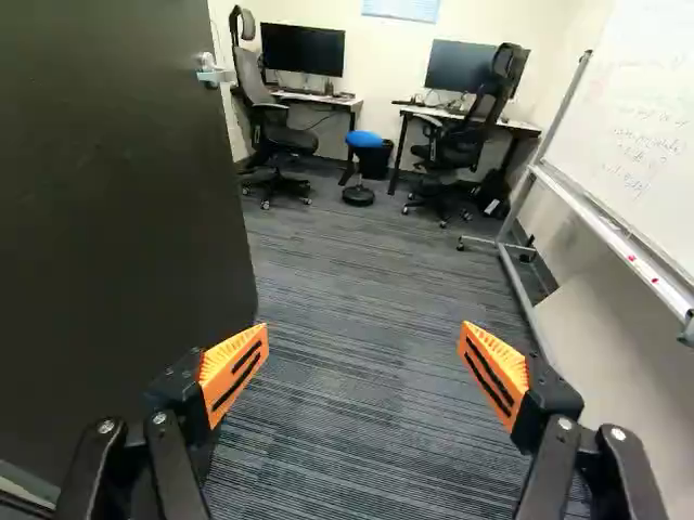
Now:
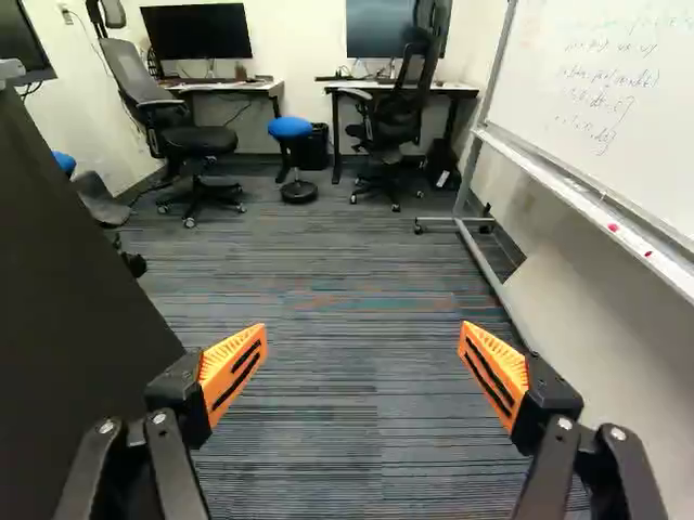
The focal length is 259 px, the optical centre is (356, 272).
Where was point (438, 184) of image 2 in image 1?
[486, 211]
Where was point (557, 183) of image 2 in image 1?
[595, 220]
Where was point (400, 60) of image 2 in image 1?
[472, 95]
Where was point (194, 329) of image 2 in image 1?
[262, 287]
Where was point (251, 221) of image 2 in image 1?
[314, 213]
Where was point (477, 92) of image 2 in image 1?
[539, 133]
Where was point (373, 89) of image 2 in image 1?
[443, 117]
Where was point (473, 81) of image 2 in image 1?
[536, 123]
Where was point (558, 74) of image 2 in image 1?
[611, 130]
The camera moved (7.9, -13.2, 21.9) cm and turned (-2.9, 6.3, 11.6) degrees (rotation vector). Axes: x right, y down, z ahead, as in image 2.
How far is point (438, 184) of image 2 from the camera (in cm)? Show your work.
Match in image 1: (486, 211)
Lens distortion: small
Corrected for the turn = (486, 211) rotated by (2.9, -6.3, -11.6) degrees = (438, 179)
Parallax in y = 179 − 184 = -5 px, too small to triangulate
Estimated depth ≈ 237.9 cm
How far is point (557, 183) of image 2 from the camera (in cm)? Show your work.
Match in image 1: (595, 220)
Lens distortion: small
Corrected for the turn = (595, 220) rotated by (2.9, -6.3, -11.6) degrees = (535, 170)
Parallax in x = 535 − 557 = -22 px
Pixels from centre = 535 − 356 = 179 px
Depth = (focal length × move right − pixels from centre × move ahead) ÷ parallax = (259 × 7.9 − 179 × 21.9) ÷ (-22) = (2046.1 − 3920.1) ÷ (-22) = -1874 ÷ (-22) = 85.2 cm
